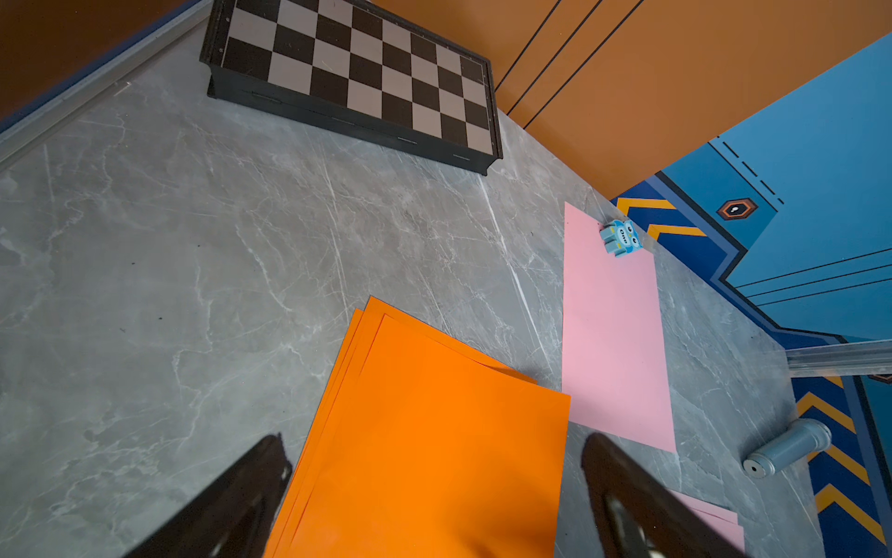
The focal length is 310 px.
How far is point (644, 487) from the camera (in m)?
0.074
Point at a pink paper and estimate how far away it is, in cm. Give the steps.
Pixel: (614, 376)
Endpoints: (596, 220), (621, 436)
Size in pixels = √((621 − 596)² + (436 − 220)²) = 217 px
Actual size ≈ 29.3 cm
Distance from the camera = focal length × actual size / size in pixels = 310 × 29.3 / 217 = 41.9 cm
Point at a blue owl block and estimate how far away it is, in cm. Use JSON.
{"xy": [618, 235], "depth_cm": 48.9}
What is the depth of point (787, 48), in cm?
33.9
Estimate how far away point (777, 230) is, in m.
0.502
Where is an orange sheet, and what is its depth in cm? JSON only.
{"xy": [441, 468], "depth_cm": 28.4}
